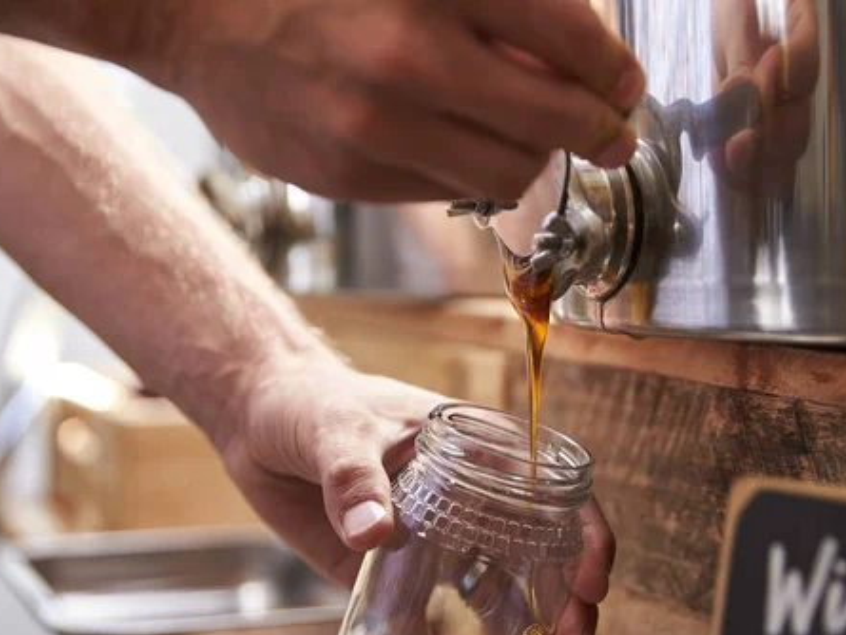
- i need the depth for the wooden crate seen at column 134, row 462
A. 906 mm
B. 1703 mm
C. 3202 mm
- B. 1703 mm
